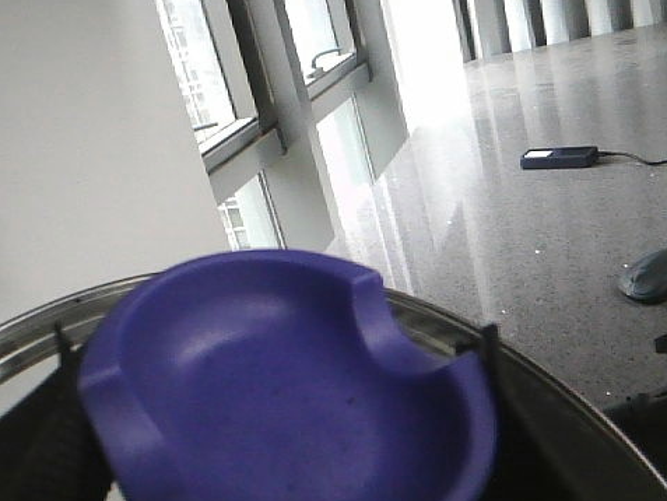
Q1. Seen from the camera, which is farther off, pixel x=590, y=153 or pixel x=38, y=458?
A1. pixel x=590, y=153

Q2. How far from the camera would you say pixel x=513, y=196 is in cm? Just the number.
A2. 114

Q3. Need depth of pixel x=6, y=62 from the camera. Give it in cm. Just the number.
A3. 53

Q4. nearer the camera? pixel x=520, y=174 or pixel x=83, y=224
A4. pixel x=83, y=224

Q5. Say whether pixel x=518, y=130 is located less than 95 cm from the camera that shot this. Return a boolean.
A5. False

